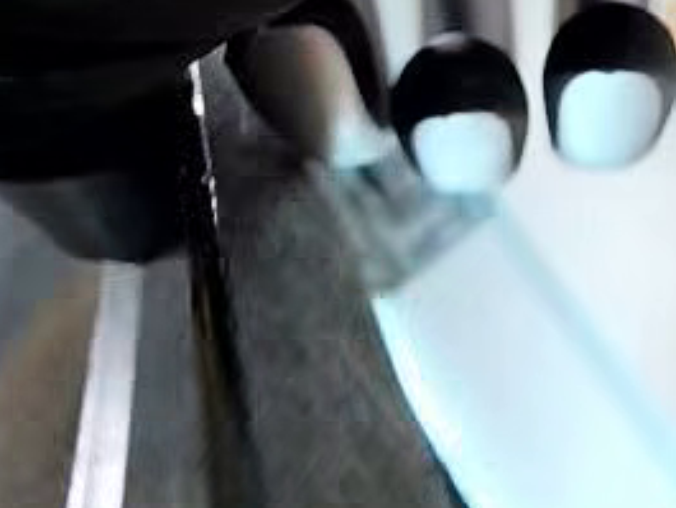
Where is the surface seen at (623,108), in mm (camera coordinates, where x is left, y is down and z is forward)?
(-48, -24, 122)

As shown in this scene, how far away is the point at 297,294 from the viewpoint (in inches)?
4.43

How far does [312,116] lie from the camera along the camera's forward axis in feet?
0.387

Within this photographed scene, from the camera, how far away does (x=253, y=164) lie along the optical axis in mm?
123

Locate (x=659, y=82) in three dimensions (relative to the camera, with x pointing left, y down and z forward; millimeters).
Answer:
(-53, -28, 119)

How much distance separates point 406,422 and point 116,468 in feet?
0.131

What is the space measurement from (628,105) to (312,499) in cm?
7.7

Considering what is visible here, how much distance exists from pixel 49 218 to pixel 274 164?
1.29 inches

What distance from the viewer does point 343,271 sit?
12.2cm

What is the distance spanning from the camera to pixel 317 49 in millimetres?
110

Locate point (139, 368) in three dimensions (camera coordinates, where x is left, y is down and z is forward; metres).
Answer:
(0.025, 0.014, 0.109)

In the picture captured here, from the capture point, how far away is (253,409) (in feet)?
0.334

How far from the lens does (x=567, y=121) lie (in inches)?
5.05

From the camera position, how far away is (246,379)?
104 millimetres

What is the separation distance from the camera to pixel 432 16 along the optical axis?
0.389 feet
